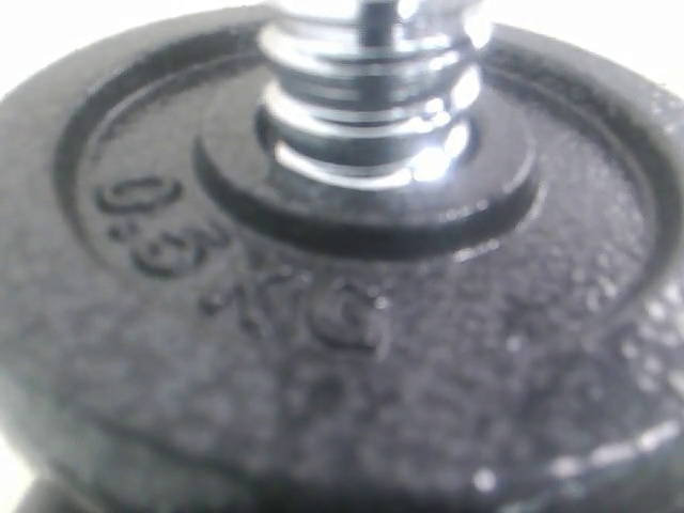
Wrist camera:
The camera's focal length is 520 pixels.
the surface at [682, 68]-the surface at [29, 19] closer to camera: The surface at [682, 68]
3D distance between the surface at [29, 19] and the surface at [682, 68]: 0.257 meters
